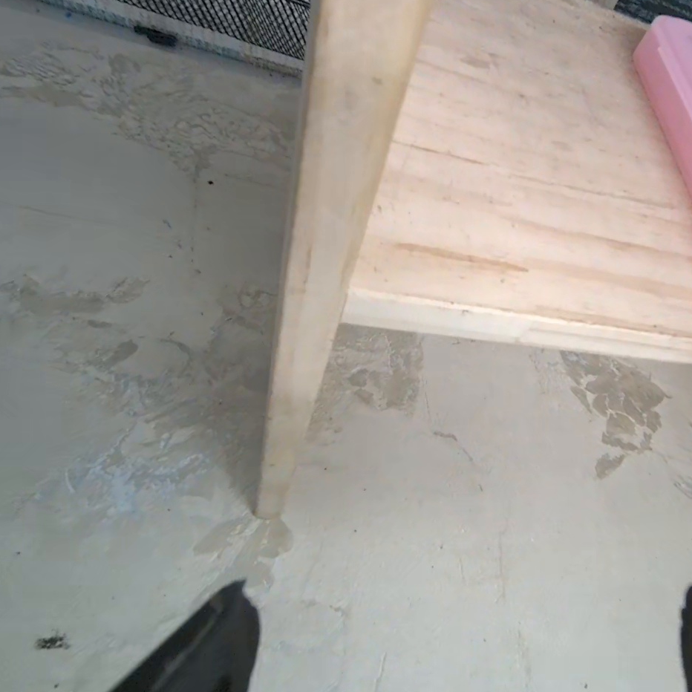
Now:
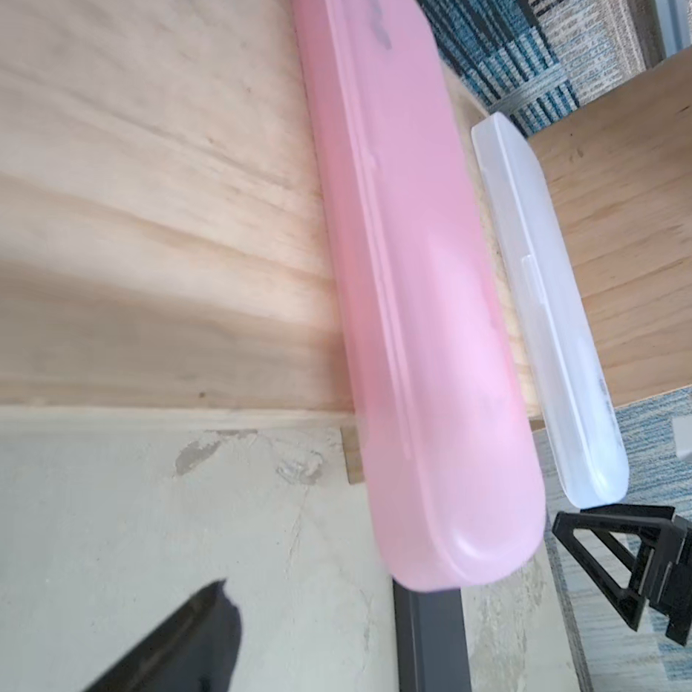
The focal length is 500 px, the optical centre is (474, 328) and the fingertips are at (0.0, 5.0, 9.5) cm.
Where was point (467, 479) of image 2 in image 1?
out of view
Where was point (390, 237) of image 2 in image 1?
out of view
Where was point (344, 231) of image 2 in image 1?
out of view
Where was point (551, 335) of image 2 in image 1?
out of view
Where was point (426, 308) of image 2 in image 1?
out of view
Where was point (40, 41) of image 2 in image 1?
[548, 166]
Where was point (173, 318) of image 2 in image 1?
[631, 286]
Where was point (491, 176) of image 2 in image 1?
out of view
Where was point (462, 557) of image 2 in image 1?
out of view
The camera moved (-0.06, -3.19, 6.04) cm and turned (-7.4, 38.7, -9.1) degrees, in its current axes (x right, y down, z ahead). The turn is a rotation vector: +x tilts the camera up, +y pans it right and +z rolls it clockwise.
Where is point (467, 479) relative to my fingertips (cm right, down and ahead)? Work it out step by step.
Match in image 1: out of view, so can't triangulate
Estimated depth ≈ 12.8 cm
Right of the camera ≈ -0.2 cm
Down from the camera ≈ 3.6 cm
From the fingertips = (right, down, depth) - fingertips = (-0.2, 3.6, 12.8) - (0.0, 5.0, 9.5) = (-0.2, -1.4, 3.3) cm
Would the fingertips close on that exact spot? no
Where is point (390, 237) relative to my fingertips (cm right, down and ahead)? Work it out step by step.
Match in image 1: out of view, so can't triangulate
Estimated depth ≈ 13.4 cm
Right of the camera = (x - centre x) · depth / focal length = (390 - 474) · 13.4 / 500 = -2.3 cm
Down from the camera = (y - centre y) · depth / focal length = (237 - 328) · 13.4 / 500 = -2.4 cm
From the fingertips = (right, down, depth) - fingertips = (-2.3, -2.4, 13.4) - (0.0, 5.0, 9.5) = (-2.3, -7.4, 3.9) cm
Would the fingertips close on that exact spot? no
